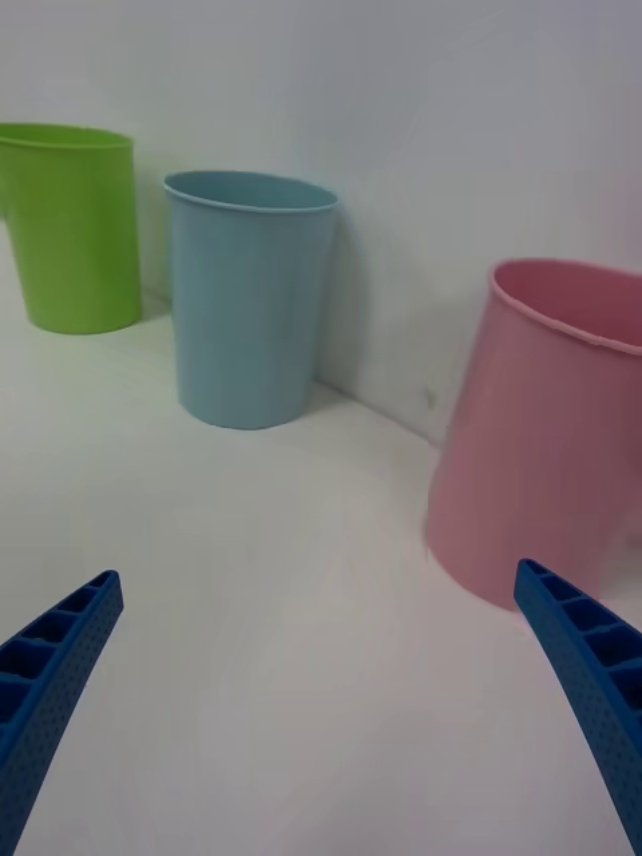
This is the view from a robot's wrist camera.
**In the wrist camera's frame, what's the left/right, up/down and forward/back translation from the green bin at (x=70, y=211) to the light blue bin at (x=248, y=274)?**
220 mm to the right / 114 mm down / 138 mm back

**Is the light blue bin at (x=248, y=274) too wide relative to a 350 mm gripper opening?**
no

